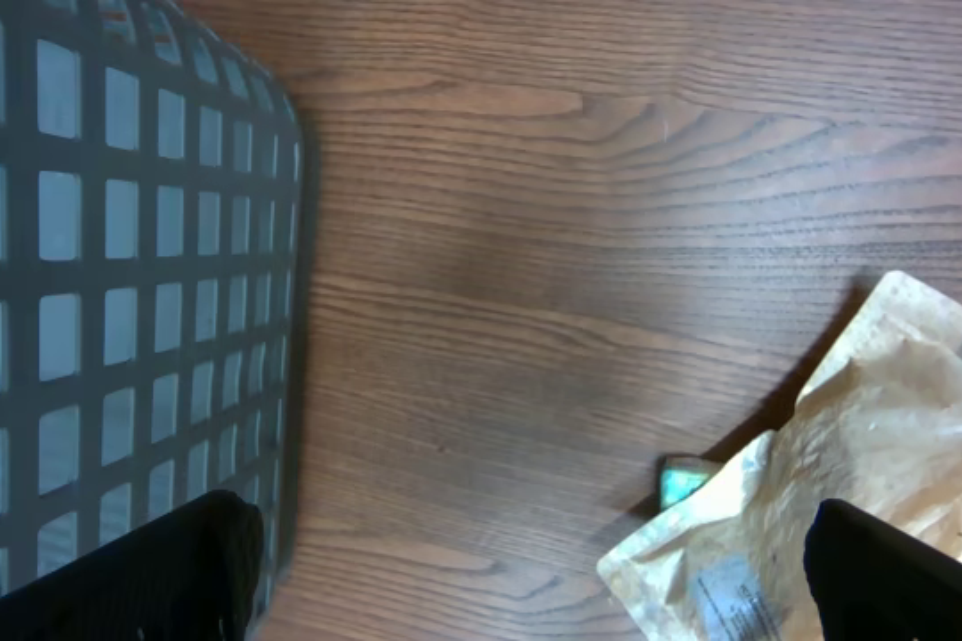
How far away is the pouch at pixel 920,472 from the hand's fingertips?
Around 7.8 inches to the pouch at pixel 920,472.
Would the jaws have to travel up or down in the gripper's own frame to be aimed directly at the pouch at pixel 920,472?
Shift down.
